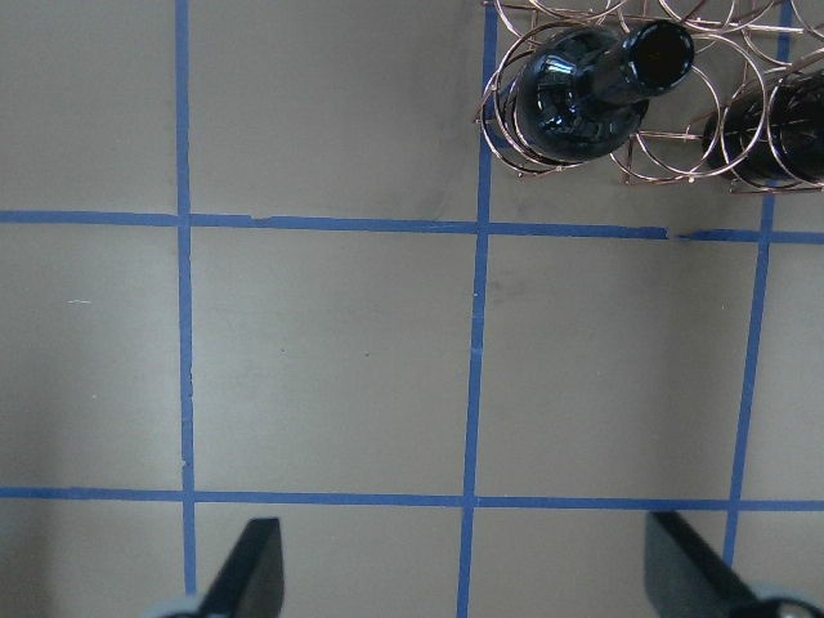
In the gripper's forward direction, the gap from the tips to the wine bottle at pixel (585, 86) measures 14.2 cm.
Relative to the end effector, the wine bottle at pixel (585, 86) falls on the right.
